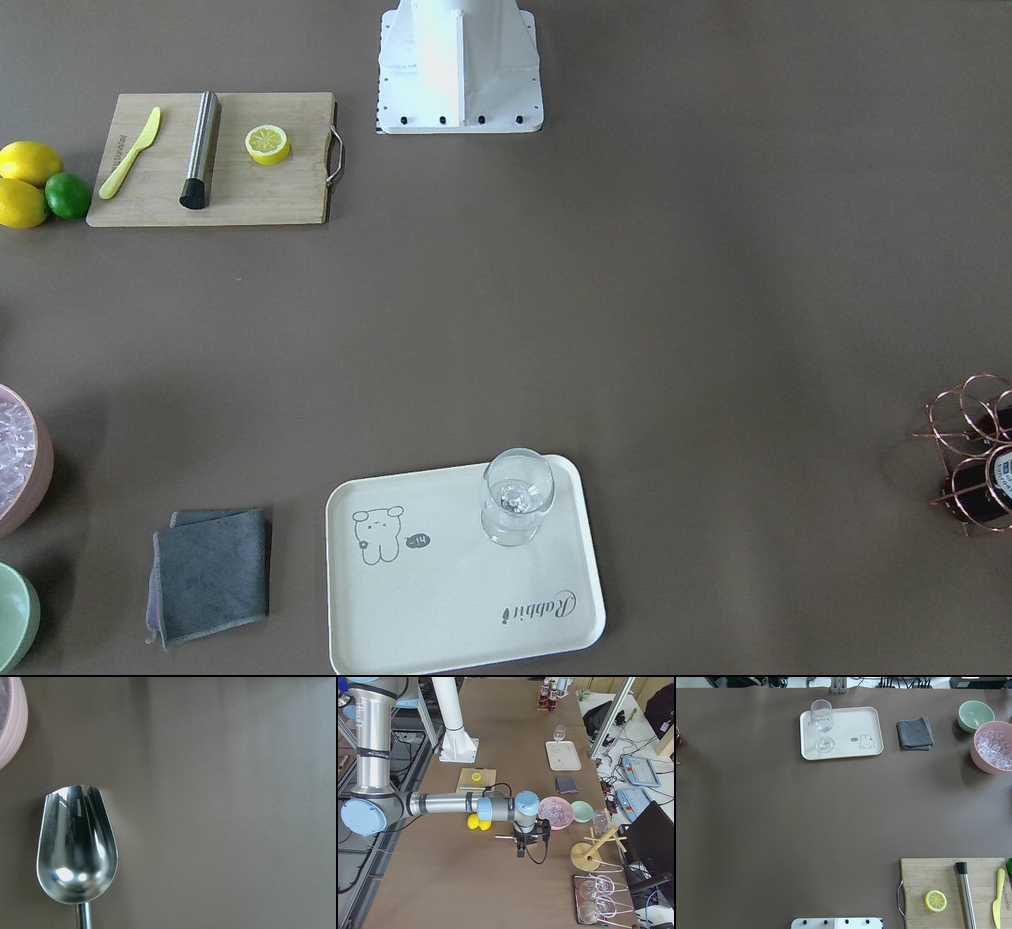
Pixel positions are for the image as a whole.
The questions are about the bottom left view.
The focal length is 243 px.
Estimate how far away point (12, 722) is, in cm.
23.9
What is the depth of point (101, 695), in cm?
33.0
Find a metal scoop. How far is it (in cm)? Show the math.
Pixel: (75, 845)
Edge pixels: (73, 904), (84, 785)
Apparent span = √((84 - 73)² + (904 - 785)²) = 120 px
Actual span ≈ 14.5 cm
Depth = focal length · actual span / apparent span = 243 · 14.5 / 120 = 29.4 cm
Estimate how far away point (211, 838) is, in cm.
33.9
